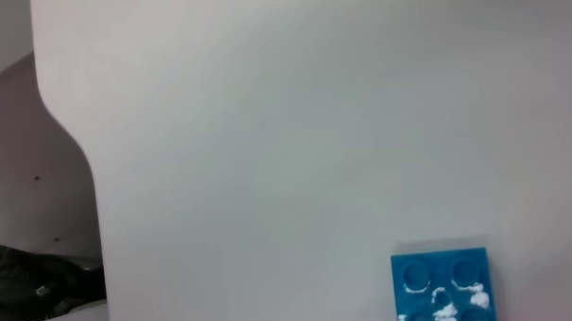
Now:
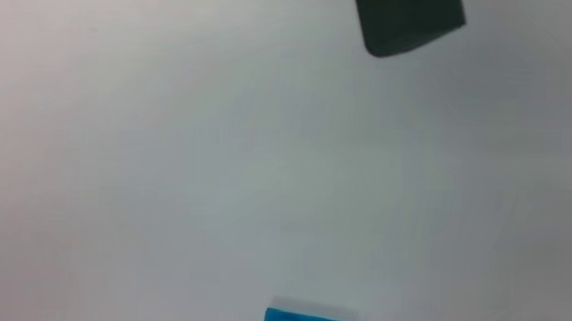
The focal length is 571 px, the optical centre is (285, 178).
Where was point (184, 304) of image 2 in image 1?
[313, 274]
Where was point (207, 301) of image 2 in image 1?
[333, 266]
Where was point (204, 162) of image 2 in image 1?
[292, 140]
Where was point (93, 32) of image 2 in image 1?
[162, 59]
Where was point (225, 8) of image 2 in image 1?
out of view
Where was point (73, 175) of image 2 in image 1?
[183, 189]
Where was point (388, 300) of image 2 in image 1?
[513, 214]
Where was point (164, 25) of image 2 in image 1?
[219, 28]
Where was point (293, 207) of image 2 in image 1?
[388, 153]
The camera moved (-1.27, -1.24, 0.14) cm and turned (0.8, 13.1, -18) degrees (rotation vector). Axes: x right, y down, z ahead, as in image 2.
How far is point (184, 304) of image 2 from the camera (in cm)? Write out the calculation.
In image 1: (313, 274)
Lens distortion: small
Without the rotation = (313, 274) rotated by (-0.8, -13.1, 18) degrees = (150, 268)
Parallax in y = 268 - 304 = -36 px
Pixels from centre = 268 - 178 = 90 px
Depth = (focal length · move down - pixels from centre · move ahead) / parallax = (571 · (-1.24) - 90 · 0.14) / (-36) = (-708.04 - 12.6) / (-36) = -720.64 / (-36) = 20.0 cm
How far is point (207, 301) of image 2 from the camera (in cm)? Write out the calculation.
In image 1: (333, 266)
Lens distortion: small
Without the rotation = (333, 266) rotated by (-0.8, -13.1, 18) degrees = (172, 265)
Parallax in y = 265 - 301 = -36 px
Pixels from centre = 265 - 178 = 87 px
Depth = (focal length · move down - pixels from centre · move ahead) / parallax = (571 · (-1.24) - 87 · 0.14) / (-36) = (-708.04 - 12.18) / (-36) = -720.22 / (-36) = 20.0 cm
